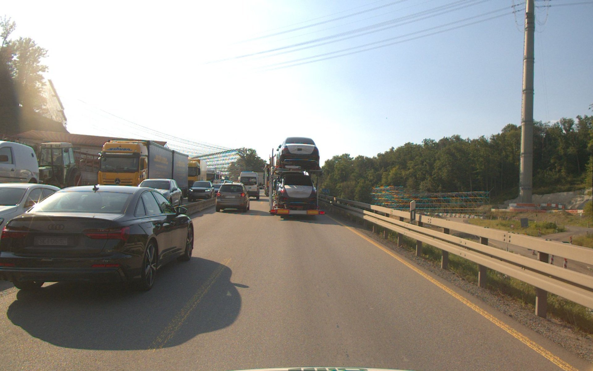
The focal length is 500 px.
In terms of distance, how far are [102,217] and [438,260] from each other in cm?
822

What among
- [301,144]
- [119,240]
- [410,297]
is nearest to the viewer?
[119,240]

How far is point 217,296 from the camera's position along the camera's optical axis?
6850mm

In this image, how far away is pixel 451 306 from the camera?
646 centimetres

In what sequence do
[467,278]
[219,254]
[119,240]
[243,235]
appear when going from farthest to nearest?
[243,235]
[219,254]
[467,278]
[119,240]

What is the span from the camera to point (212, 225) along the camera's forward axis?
60.5 ft

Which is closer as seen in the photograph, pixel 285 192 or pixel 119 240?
pixel 119 240

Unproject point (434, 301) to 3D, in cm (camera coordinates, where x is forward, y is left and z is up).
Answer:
(680, -181, -154)

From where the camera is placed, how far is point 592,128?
7578cm

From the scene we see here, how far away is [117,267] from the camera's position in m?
5.51

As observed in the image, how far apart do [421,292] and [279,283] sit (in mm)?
2142

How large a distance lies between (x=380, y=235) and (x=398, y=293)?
9429 millimetres

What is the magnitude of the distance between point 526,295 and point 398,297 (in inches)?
89.1

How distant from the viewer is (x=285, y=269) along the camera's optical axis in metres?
9.11

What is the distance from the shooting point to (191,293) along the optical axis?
22.9 ft

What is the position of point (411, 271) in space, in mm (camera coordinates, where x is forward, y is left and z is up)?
(9132, -2011, -1545)

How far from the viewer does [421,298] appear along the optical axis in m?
7.01

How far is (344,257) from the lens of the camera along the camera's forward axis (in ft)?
35.4

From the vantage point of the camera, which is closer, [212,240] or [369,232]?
[212,240]

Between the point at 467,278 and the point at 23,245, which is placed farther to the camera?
the point at 467,278

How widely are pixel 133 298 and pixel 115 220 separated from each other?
3.28 ft

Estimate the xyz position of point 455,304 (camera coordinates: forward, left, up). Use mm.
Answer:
(6571, -2024, -1535)

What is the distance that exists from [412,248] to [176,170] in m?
30.8
